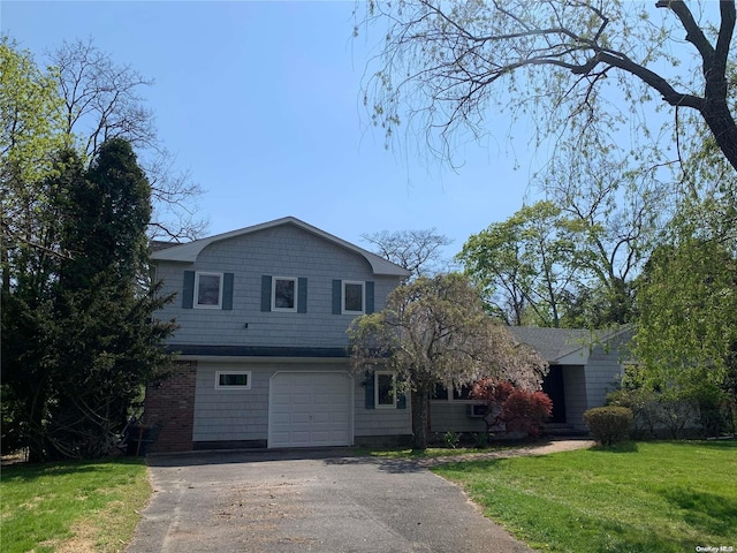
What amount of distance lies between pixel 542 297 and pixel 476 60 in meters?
31.0

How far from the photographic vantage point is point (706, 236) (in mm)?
9062

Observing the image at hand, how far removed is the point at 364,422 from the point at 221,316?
17.8 ft

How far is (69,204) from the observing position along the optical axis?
1491 cm

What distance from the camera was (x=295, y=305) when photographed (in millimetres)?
17875

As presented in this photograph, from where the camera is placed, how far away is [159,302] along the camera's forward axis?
14.2m

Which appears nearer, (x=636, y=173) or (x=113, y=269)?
(x=636, y=173)

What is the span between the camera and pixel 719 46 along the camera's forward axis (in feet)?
25.4

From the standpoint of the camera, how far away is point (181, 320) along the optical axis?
16.7m

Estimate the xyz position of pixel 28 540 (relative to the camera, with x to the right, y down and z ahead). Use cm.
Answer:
(-375, 292, 631)

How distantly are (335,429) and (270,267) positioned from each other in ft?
17.6

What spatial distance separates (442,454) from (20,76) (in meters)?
13.1

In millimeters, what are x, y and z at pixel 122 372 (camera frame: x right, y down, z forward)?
(-5653, 2211, 13156)

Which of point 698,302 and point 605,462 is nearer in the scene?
point 698,302

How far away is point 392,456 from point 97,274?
858 centimetres

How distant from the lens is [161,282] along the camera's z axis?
14.8 meters

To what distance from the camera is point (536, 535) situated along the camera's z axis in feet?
22.9

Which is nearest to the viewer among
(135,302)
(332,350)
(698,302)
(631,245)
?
(698,302)

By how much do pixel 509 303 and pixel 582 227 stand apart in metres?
7.34

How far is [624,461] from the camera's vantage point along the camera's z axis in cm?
1306

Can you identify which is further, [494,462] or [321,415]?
[321,415]

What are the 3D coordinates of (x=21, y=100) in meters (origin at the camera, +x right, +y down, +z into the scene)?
(-7.15, -3.62, 11.78)

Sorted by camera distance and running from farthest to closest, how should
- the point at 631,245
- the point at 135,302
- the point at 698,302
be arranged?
the point at 135,302
the point at 631,245
the point at 698,302
